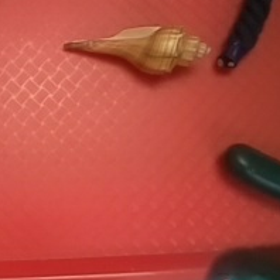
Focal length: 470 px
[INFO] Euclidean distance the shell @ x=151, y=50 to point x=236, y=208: 0.112 m.
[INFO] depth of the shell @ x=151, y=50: 0.286 m.
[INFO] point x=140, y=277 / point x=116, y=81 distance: 0.121 m.
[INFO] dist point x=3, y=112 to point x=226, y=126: 0.142 m.
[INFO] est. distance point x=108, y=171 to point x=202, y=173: 0.060 m.
